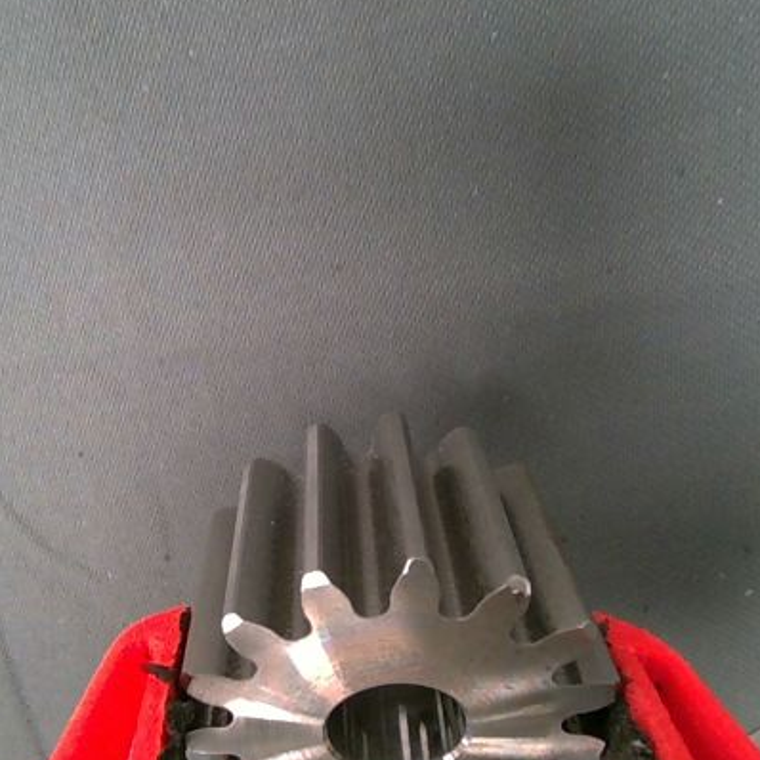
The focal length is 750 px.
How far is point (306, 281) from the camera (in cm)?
12.2
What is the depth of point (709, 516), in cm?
12.8
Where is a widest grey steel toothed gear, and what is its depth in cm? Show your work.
Position in the image: (495, 650)
Edges: (225, 609), (612, 668)
Span in pixels = sqrt((612 - 225)^2 + (668 - 609)^2) = 391 px
Actual span ≈ 4.1 cm
Distance = focal length * actual span / span in pixels = 750 * 4.1 / 391 = 7.9 cm
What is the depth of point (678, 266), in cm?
11.4
